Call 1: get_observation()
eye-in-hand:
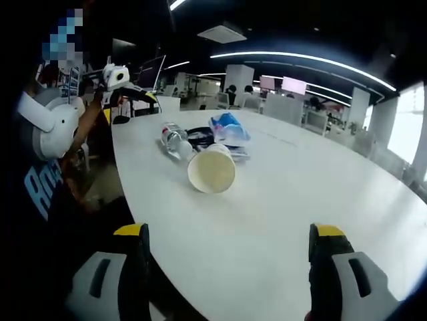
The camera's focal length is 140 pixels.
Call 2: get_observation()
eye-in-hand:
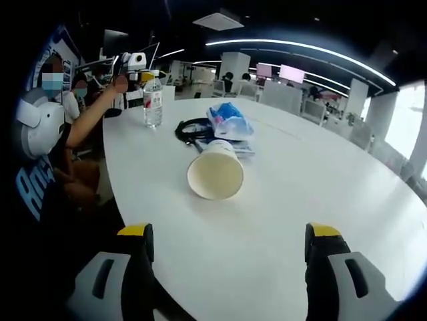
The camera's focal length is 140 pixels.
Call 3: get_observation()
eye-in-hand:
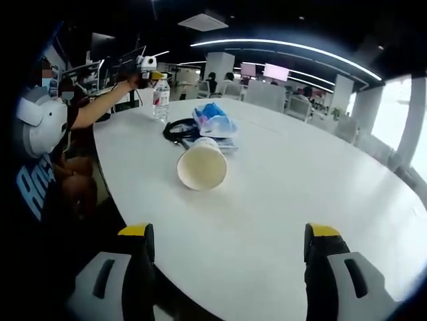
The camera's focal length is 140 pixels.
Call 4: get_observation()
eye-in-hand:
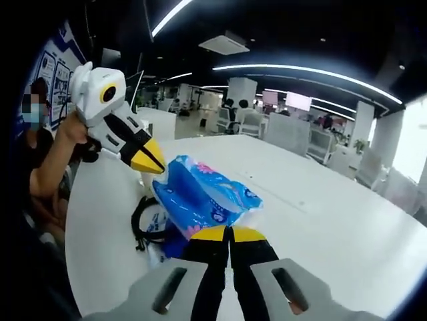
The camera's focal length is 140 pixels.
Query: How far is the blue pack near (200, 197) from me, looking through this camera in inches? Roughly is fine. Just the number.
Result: 6
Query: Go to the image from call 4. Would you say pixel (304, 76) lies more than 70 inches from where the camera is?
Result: yes
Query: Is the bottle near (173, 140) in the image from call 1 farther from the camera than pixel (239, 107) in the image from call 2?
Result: no
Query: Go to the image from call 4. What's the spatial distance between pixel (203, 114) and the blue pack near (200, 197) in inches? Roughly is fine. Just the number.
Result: 206
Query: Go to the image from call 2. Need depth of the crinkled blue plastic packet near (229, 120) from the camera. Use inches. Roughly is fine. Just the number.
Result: 11
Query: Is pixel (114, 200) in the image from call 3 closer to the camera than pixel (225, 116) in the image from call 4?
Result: yes
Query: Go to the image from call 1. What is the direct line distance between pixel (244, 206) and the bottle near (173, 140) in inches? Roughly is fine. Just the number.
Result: 8
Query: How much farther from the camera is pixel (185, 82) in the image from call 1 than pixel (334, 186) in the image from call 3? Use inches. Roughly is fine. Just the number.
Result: 172
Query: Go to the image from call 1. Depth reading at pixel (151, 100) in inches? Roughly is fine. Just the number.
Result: 13
